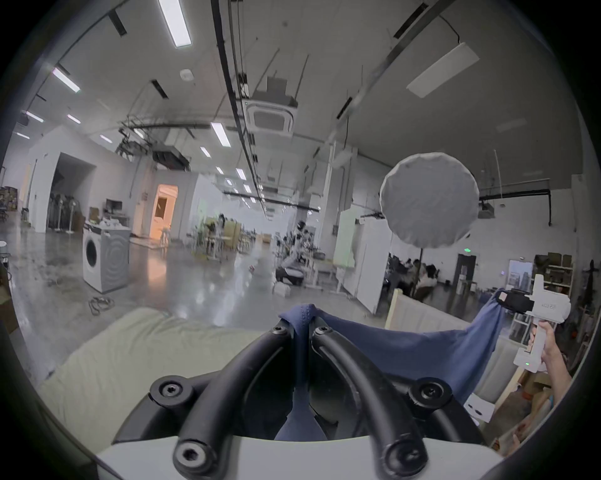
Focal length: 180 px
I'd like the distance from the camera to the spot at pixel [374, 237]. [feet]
11.3 feet

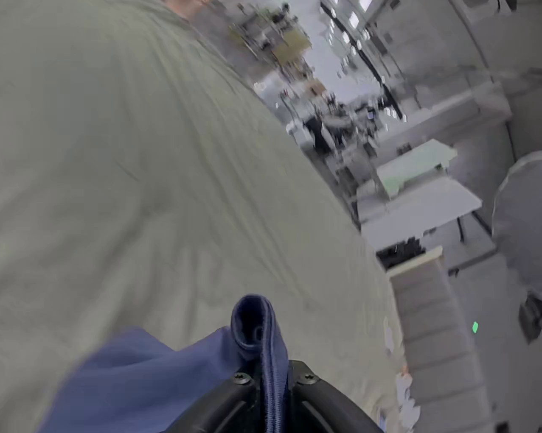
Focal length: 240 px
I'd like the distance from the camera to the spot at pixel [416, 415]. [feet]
1.9 feet

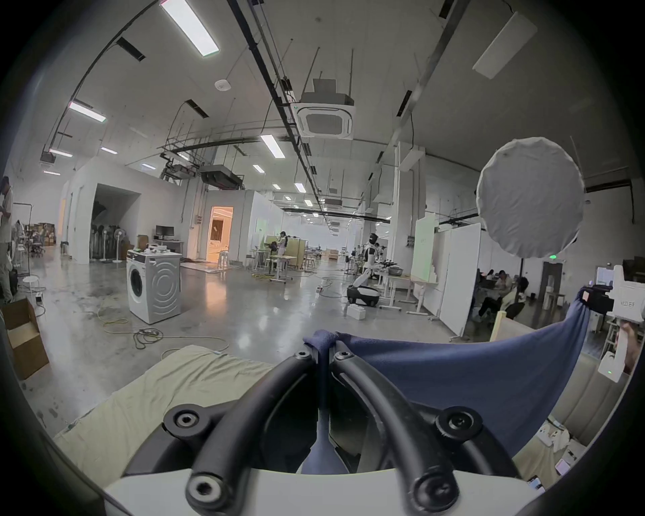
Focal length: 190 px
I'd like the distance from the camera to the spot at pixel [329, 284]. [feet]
18.6 feet

